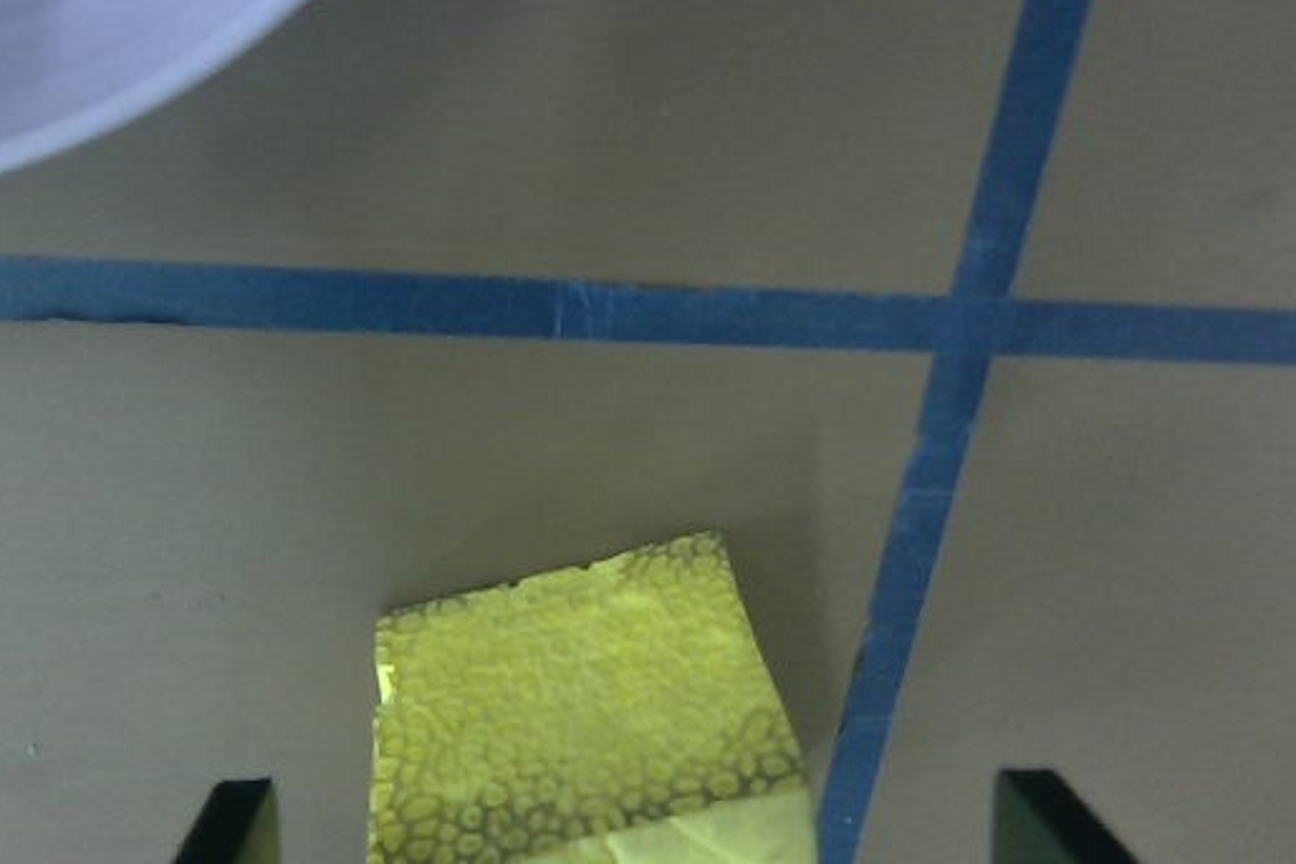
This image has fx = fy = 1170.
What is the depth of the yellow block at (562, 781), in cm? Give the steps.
Physical span ≈ 5.8 cm
Edge pixels: (373, 803), (799, 754)
Span in the image = √((799 - 373)² + (803 - 754)²) = 429 px
Depth = focal length · physical span / span in the image = 1170 · 5.8 / 429 = 15.8 cm
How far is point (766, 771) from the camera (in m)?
0.148
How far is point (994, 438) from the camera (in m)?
0.195
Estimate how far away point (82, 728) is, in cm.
20.3
